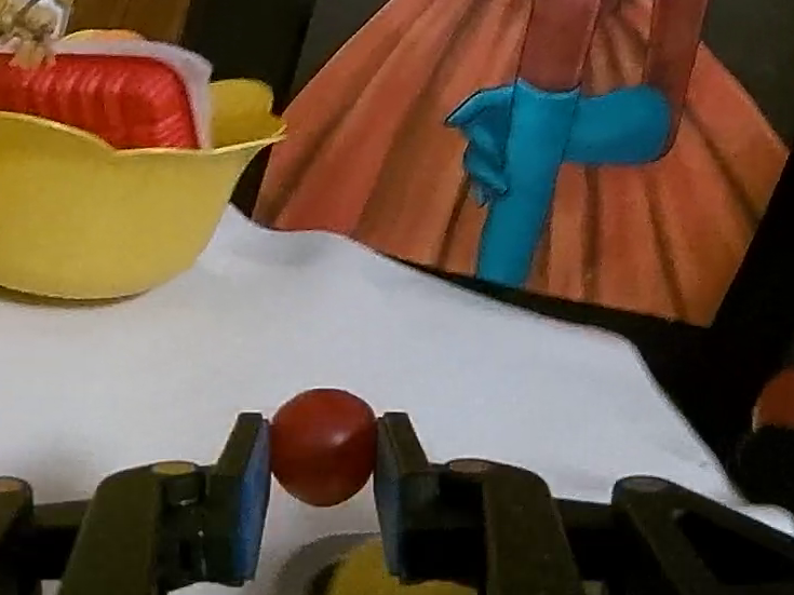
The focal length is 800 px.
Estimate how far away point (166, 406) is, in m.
0.33
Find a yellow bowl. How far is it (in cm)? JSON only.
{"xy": [40, 208], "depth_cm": 31.9}
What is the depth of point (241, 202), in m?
0.79
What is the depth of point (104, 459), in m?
0.28
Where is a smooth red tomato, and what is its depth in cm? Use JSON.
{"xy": [322, 433], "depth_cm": 15.8}
